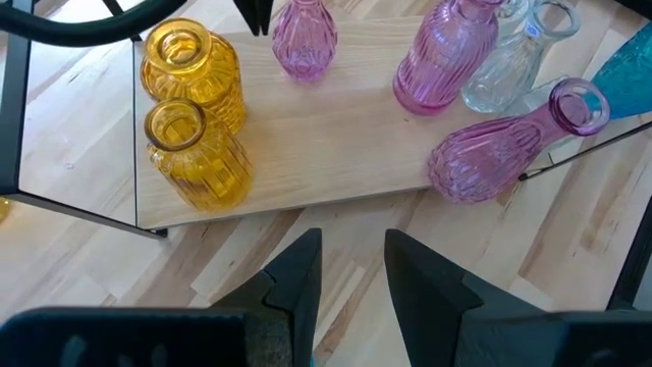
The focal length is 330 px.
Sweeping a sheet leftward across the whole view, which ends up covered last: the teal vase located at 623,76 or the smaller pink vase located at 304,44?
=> The smaller pink vase
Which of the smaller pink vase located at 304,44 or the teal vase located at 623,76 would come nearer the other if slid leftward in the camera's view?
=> The teal vase
